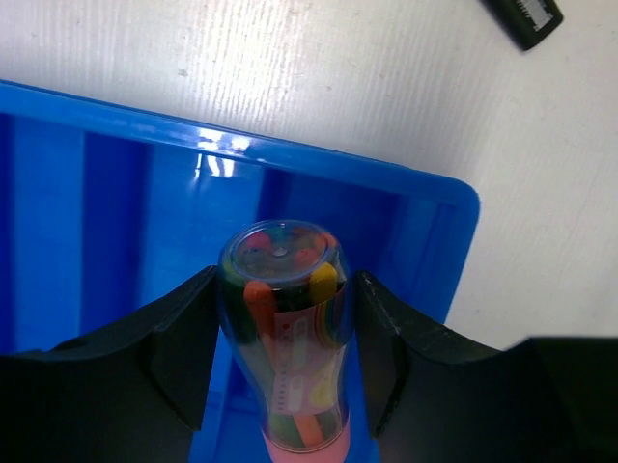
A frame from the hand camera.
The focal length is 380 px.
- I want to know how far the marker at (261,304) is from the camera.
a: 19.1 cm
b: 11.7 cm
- b
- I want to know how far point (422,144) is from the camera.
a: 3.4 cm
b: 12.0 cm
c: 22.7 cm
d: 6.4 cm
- c
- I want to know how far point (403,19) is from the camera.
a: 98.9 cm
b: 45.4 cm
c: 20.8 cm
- c
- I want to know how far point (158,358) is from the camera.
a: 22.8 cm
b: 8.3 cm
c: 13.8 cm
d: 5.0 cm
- b
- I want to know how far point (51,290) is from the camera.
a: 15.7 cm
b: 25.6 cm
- b
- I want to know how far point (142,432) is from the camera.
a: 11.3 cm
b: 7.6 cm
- b
